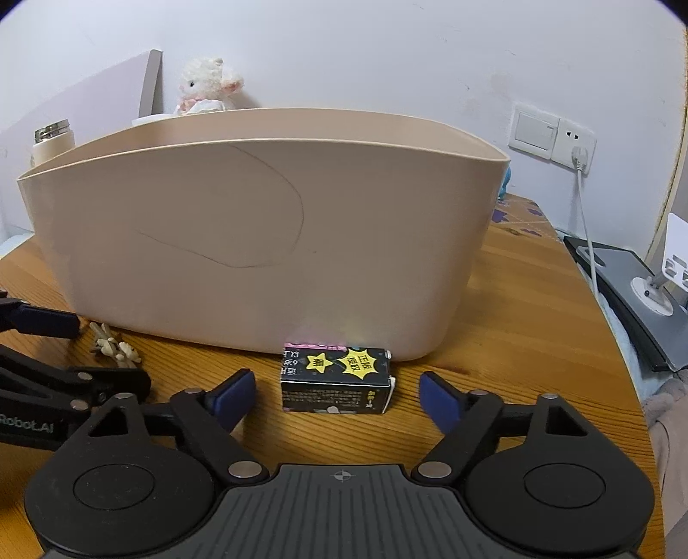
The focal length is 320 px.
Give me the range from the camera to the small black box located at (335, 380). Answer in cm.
14 centimetres

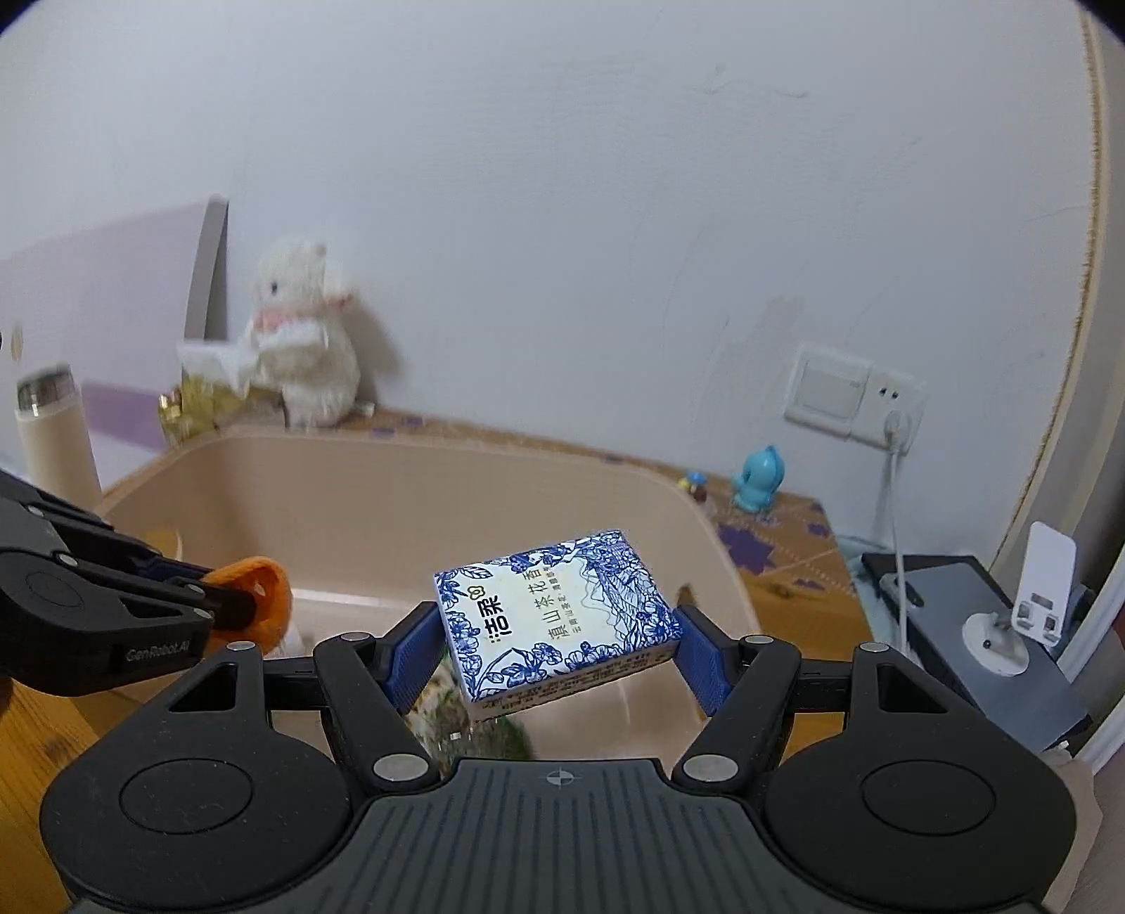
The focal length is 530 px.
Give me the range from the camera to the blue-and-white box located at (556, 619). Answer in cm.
13 centimetres

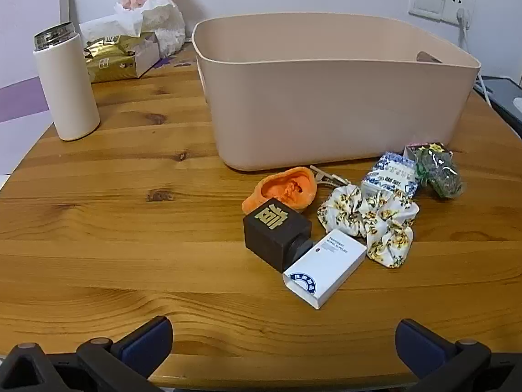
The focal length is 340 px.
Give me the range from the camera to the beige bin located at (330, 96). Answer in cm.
27 centimetres

